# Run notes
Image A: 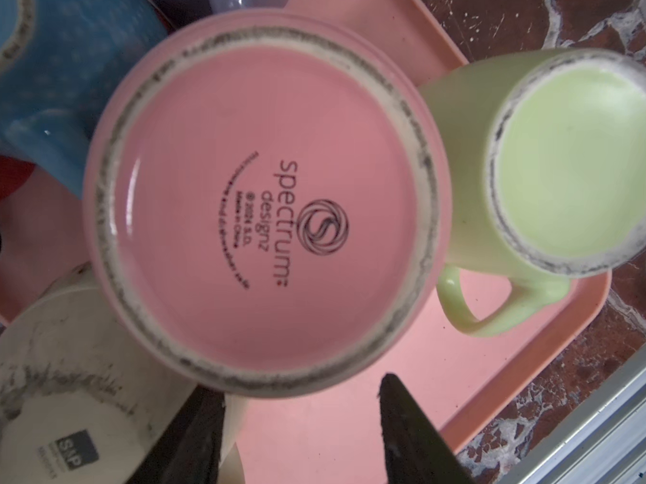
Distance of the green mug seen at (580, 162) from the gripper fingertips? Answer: The distance separating the green mug seen at (580, 162) from the fingertips is 9.9 cm.
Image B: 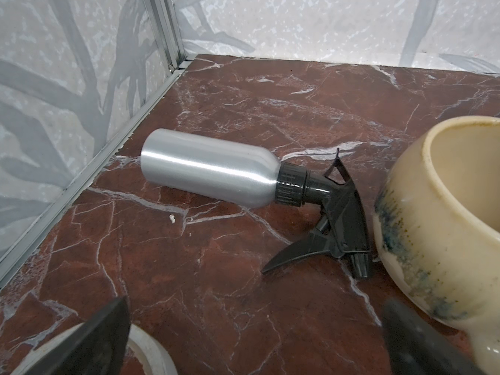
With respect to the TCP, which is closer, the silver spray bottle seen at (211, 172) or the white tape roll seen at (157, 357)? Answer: Of the silver spray bottle seen at (211, 172) and the white tape roll seen at (157, 357), the one the claw is nearest to is the white tape roll.
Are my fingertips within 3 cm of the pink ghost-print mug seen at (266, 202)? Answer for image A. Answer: nope
